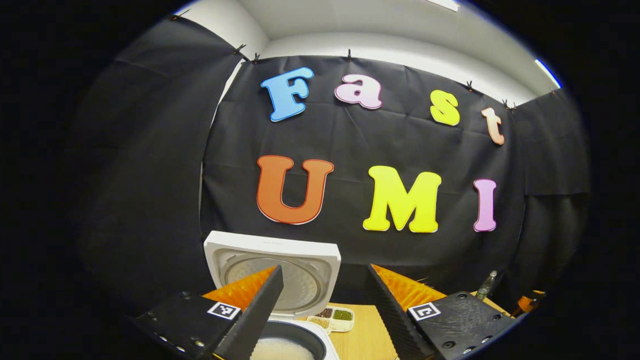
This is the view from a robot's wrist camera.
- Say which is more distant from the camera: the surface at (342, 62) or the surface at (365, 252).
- Of the surface at (342, 62) and the surface at (365, 252), the one sitting further away is the surface at (342, 62).
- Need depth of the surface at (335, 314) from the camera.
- The photo places the surface at (335, 314) at a depth of 468 millimeters.
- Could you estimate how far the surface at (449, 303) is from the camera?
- Measured from the camera, the surface at (449, 303) is 51 millimeters away.
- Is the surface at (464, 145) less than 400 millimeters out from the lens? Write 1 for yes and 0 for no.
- 0
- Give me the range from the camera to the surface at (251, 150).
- The surface at (251, 150) lies at roughly 733 millimeters from the camera.
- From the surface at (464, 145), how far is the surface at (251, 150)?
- The direct distance between the surface at (464, 145) and the surface at (251, 150) works out to 1024 millimeters.
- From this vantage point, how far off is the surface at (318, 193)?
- The surface at (318, 193) sits 706 millimeters from the camera.
